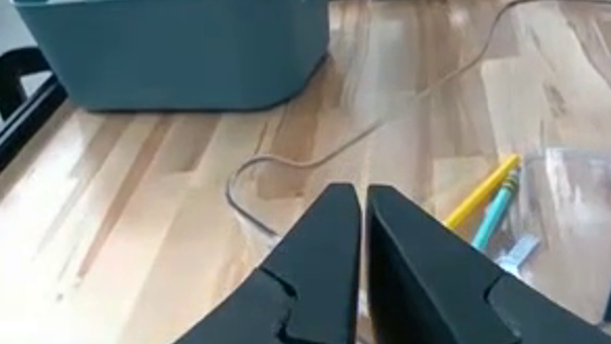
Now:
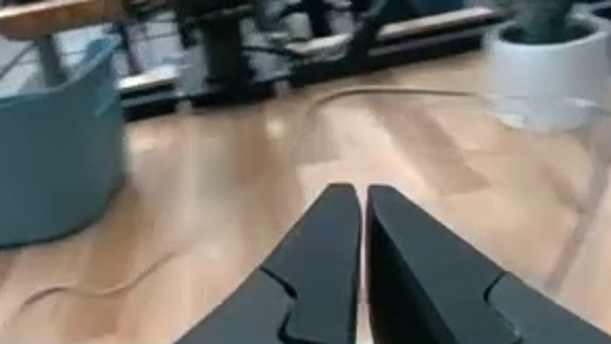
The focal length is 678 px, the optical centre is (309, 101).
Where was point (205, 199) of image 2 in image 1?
[385, 84]
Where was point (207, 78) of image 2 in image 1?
out of view
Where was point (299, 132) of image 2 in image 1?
[482, 27]
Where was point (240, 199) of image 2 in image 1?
[421, 87]
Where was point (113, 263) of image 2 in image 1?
[302, 135]
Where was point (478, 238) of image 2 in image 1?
out of view
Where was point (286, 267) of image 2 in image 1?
on the gripper
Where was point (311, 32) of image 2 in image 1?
out of view
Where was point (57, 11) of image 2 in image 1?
out of view
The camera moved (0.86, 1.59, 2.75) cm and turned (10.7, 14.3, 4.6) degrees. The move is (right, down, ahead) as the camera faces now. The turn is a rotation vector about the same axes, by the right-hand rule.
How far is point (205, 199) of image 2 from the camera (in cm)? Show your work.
Same point in image 1: (385, 84)
Lens distortion: small
With the camera's turn undone = (385, 84) rotated by (-10.7, -14.3, -4.6) degrees = (218, 213)
Shift in y = 213 - 199 = 14 px
Pixels from centre = 213 - 101 = 112 px
Depth = (focal length * move down - pixels from centre * move ahead) / shift = (678 * 1.59 - 112 * 2.75) / 14 = (1078.02 - 308) / 14 = 770.02 / 14 = 55.0 cm
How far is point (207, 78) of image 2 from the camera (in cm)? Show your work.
Same point in image 1: out of view, so can't triangulate
Depth: about 78.0 cm
